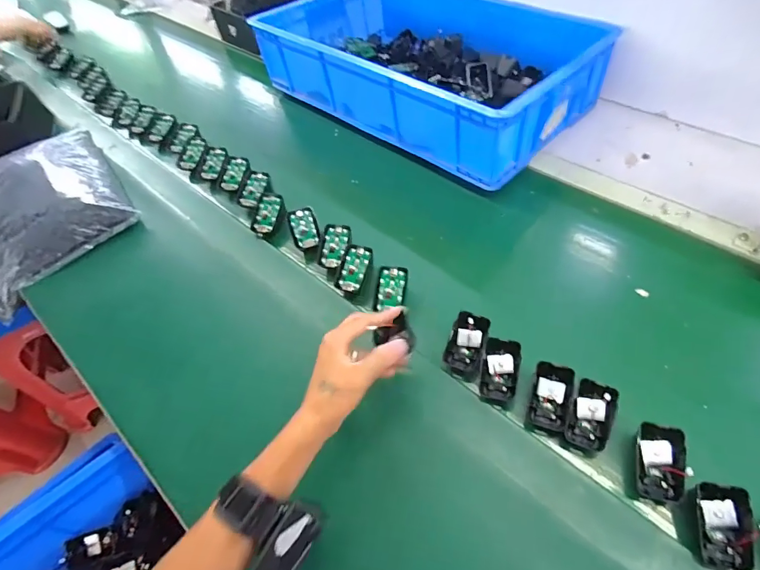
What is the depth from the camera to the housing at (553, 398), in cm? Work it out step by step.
Edges: (559, 365), (544, 432)
Real size across the view ~ 7.6 cm
Size in the image = sqrt((559 - 544)**2 + (432 - 365)**2) = 69 px
Focal length ~ 410 px
Distance = focal length * real size / size in the image = 410 * 7.6 / 69 = 45.2 cm
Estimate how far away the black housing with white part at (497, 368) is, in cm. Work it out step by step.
Edges: (506, 340), (495, 404)
Real size across the view ~ 7.7 cm
Size in the image = sqrt((506 - 495)**2 + (404 - 340)**2) = 65 px
Distance = focal length * real size / size in the image = 410 * 7.7 / 65 = 48.6 cm
